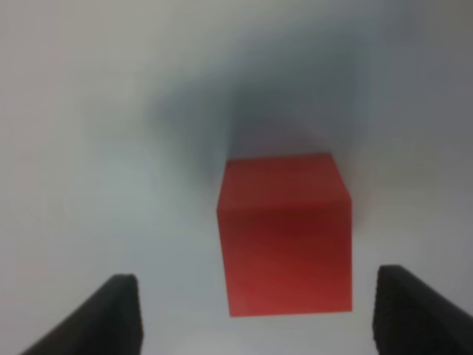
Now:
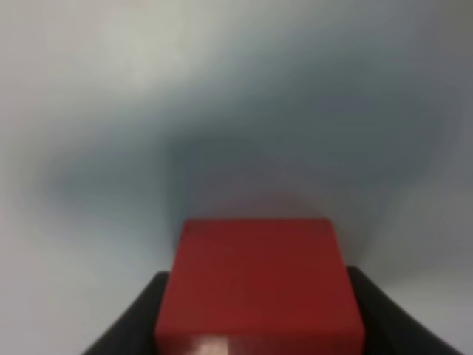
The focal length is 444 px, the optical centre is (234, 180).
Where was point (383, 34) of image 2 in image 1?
[352, 40]
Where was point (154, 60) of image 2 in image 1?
[203, 60]
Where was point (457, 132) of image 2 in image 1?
[407, 106]
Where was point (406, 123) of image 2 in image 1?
[372, 101]
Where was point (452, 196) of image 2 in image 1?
[408, 153]
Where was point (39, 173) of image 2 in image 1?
[120, 142]
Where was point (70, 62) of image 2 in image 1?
[148, 63]
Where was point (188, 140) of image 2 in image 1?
[223, 116]
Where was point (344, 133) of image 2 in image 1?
[330, 109]
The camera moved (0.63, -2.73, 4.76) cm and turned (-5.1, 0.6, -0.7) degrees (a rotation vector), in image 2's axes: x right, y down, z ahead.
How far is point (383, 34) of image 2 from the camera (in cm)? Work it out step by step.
In image 1: (352, 40)
Lens distortion: small
Corrected for the turn = (352, 40) rotated by (5.1, -0.6, 0.7) degrees = (353, -3)
Disparity in y = -3 - 34 = -37 px
Pixels from centre = -3 - 180 = -183 px
Depth = (focal length * move down - pixels from centre * move ahead) / disparity = (444 * (-2.73) - (-183) * 4.76) / (-37) = (-1212.12 - (-871.08)) / (-37) = -341.04 / (-37) = 9.2 cm
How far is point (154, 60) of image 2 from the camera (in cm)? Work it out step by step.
In image 1: (203, 60)
Lens distortion: small
Corrected for the turn = (203, 60) rotated by (5.1, -0.6, 0.7) degrees = (199, 16)
Disparity in x = 199 - 154 = 45 px
Pixels from centre = 199 - 234 = -35 px
Depth = (focal length * move right - pixels from centre * move ahead) / disparity = (444 * 0.63 - (-35) * 4.76) / 45 = (279.72 - (-166.6)) / 45 = 446.32 / 45 = 9.9 cm
